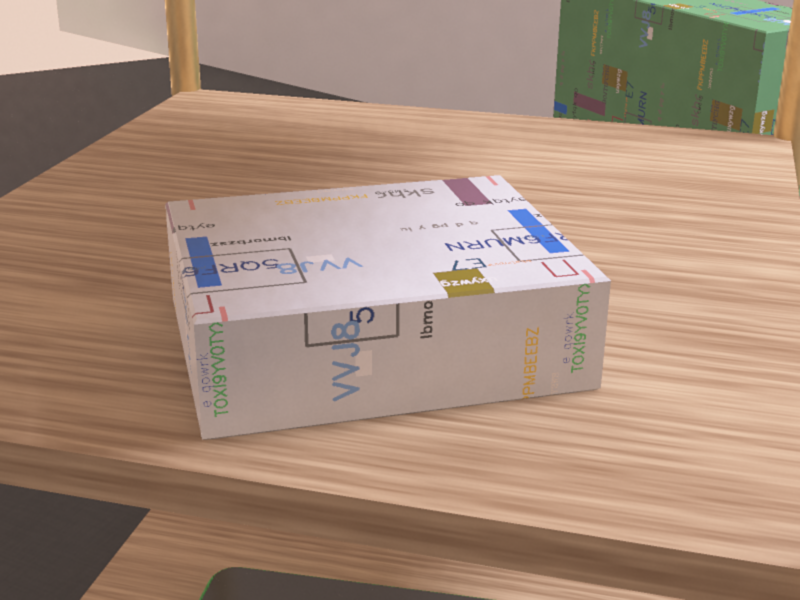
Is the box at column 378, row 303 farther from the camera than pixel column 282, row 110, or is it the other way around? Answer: pixel column 282, row 110
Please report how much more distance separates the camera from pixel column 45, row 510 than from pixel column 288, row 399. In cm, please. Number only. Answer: 30.4
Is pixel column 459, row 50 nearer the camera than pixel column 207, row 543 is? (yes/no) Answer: no
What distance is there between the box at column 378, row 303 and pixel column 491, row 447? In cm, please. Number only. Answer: 4.0
